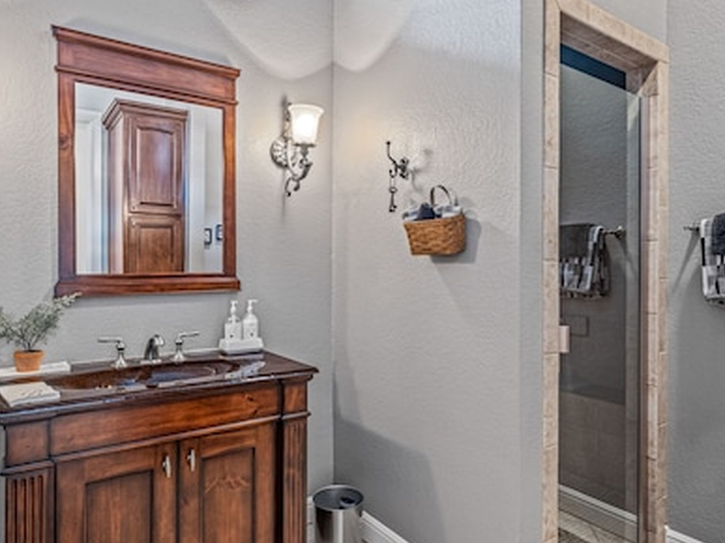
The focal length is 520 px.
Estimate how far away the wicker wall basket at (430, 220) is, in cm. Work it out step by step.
Opposite edges: (436, 184), (436, 258)
Actual span ≈ 26.6 cm
Span in pixels = 258 - 184 = 74 px
Depth = focal length * actual span / span in pixels = 520 * 26.6 / 74 = 186.9 cm
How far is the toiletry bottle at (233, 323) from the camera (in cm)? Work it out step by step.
Opposite edges: (230, 300), (232, 341)
Actual span ≈ 18.5 cm
Span in pixels = sqrt((232 - 230)^2 + (341 - 300)^2) = 41 px
Depth = focal length * actual span / span in pixels = 520 * 18.5 / 41 = 234.6 cm
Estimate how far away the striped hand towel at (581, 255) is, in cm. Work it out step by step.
Opposite edges: (585, 222), (585, 297)
Actual span ≈ 34.1 cm
Span in pixels = 297 - 222 = 75 px
Depth = focal length * actual span / span in pixels = 520 * 34.1 / 75 = 236.4 cm
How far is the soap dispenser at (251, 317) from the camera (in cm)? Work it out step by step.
Opposite edges: (249, 299), (251, 339)
Actual span ≈ 18.0 cm
Span in pixels = sqrt((251 - 249)^2 + (339 - 299)^2) = 40 px
Depth = focal length * actual span / span in pixels = 520 * 18.0 / 40 = 234.0 cm
